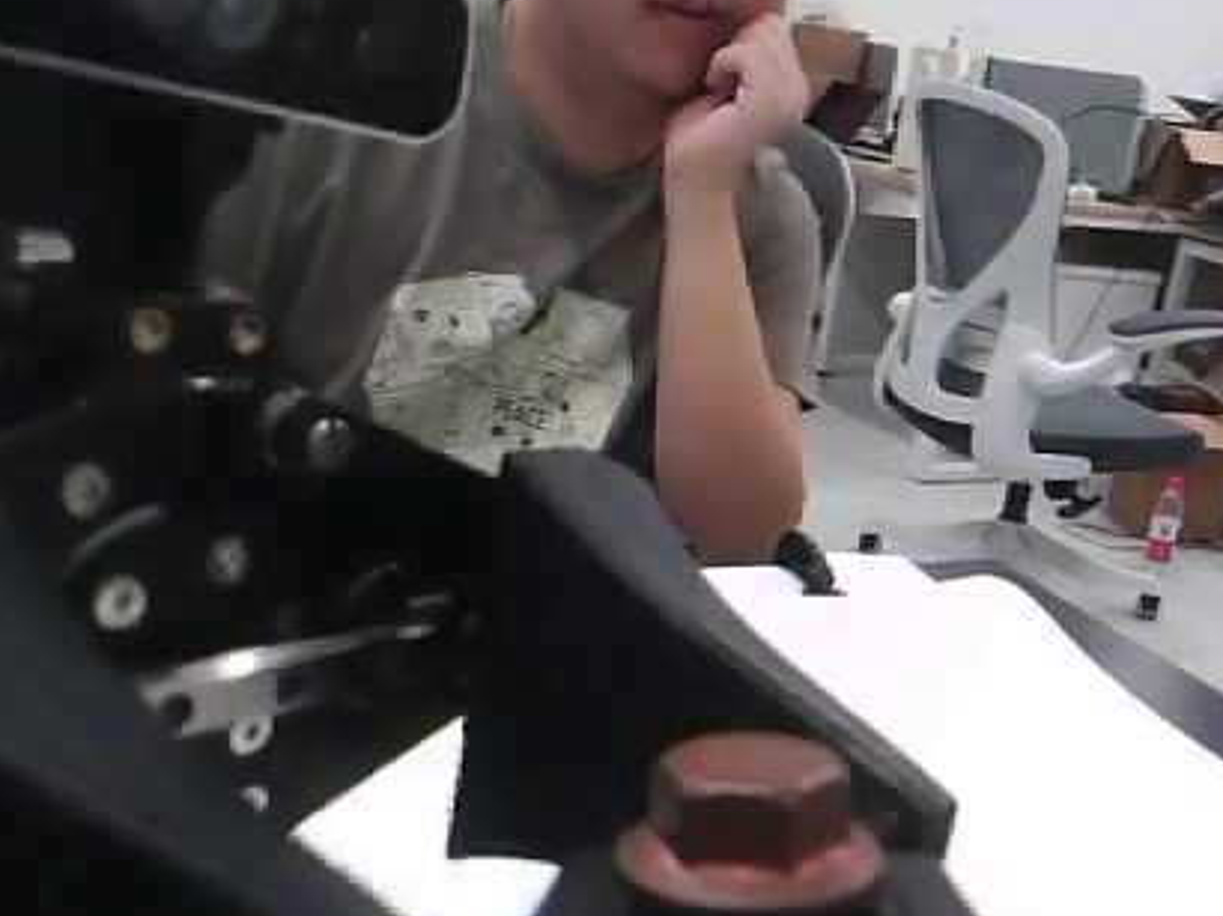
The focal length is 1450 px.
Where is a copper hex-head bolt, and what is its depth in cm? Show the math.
Location: (750, 830)
Edges: (642, 823), (857, 823)
Size in pixels = 857 - 642 = 215 px
Real size ≈ 1.6 cm
Depth = focal length × real size / size in pixels = 1450 × 1.6 / 215 = 10.8 cm
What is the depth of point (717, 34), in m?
0.774
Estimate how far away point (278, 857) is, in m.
0.111
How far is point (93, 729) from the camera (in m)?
0.117
